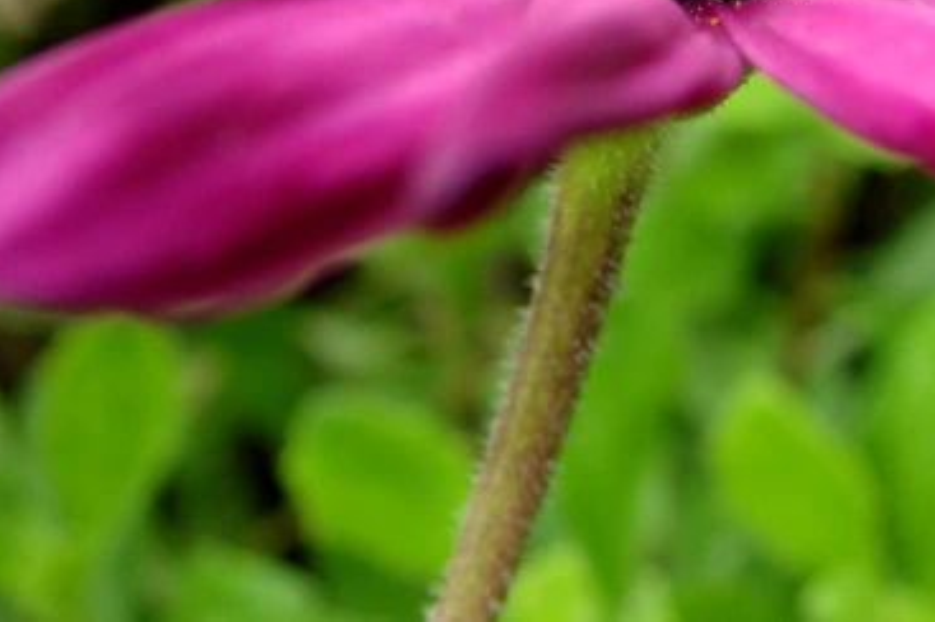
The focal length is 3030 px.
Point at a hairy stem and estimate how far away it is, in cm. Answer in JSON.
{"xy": [546, 368], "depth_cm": 9.9}
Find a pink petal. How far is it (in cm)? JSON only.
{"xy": [278, 133], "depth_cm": 8.1}
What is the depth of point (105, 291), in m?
0.077
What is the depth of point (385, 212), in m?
0.080
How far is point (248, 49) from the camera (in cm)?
8.4
